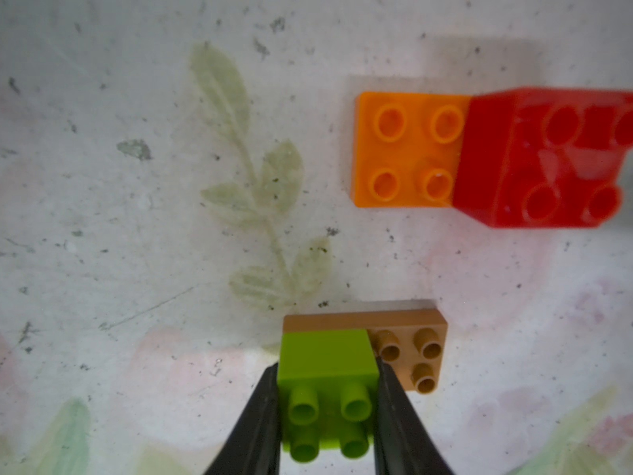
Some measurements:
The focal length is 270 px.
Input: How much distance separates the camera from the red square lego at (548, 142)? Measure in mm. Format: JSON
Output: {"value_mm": 59}
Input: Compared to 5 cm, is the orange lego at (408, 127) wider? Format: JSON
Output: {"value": false}
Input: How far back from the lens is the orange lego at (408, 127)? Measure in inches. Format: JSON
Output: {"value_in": 3.0}
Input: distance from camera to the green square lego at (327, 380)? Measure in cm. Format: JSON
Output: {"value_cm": 8.1}
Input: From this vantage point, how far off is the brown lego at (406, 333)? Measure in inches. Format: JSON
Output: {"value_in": 4.0}
